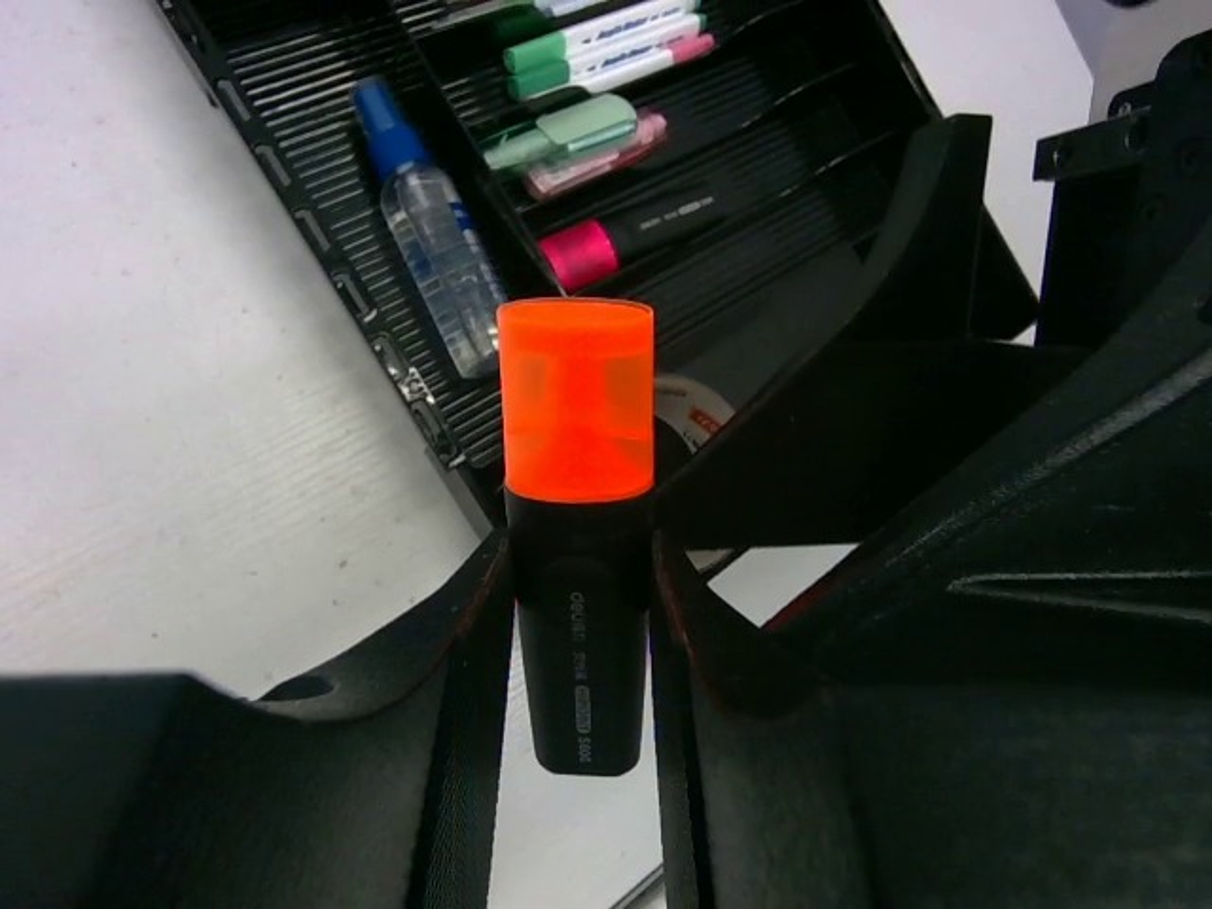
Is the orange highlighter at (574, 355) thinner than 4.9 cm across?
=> Yes.
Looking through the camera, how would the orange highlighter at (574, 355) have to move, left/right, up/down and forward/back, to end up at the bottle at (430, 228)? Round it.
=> Left 7 cm / up 8 cm / forward 18 cm.
